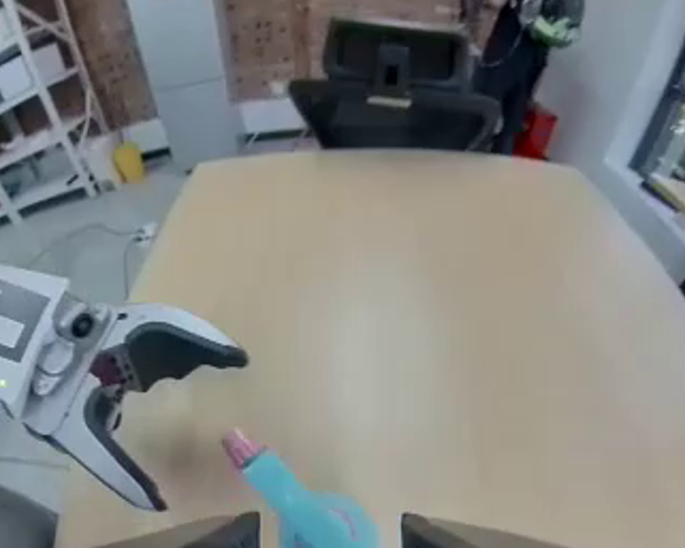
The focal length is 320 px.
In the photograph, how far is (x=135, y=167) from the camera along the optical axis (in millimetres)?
2289

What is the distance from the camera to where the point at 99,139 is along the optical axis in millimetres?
2159

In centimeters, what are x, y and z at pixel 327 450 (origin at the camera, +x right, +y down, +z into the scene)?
(-1.5, 18.4, 30.2)

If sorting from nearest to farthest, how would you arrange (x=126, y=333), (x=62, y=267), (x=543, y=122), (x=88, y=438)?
1. (x=88, y=438)
2. (x=126, y=333)
3. (x=62, y=267)
4. (x=543, y=122)

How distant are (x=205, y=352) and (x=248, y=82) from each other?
9.159 feet

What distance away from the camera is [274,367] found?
0.37 metres

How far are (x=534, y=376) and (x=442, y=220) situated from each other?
315 mm

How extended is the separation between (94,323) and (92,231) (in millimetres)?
2329

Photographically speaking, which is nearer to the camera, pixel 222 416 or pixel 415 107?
pixel 222 416

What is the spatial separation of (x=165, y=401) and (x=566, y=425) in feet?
1.63

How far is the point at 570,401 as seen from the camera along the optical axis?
34.1 cm

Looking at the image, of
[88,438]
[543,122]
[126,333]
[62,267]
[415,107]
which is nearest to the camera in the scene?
[88,438]

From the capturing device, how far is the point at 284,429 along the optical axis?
0.32 metres

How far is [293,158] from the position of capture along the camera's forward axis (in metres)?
0.74

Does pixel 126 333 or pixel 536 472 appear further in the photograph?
pixel 536 472

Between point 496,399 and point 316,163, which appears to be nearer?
point 496,399

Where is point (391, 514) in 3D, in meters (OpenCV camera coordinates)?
(0.052, 0.231, 0.255)

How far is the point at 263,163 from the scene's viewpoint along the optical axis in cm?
73.1

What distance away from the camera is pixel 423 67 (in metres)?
0.66

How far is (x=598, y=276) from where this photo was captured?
0.51 metres

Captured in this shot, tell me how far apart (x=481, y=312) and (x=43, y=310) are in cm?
47.8

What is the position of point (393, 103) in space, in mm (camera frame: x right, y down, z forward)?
(112, -380, 707)

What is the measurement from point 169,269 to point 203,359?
327mm
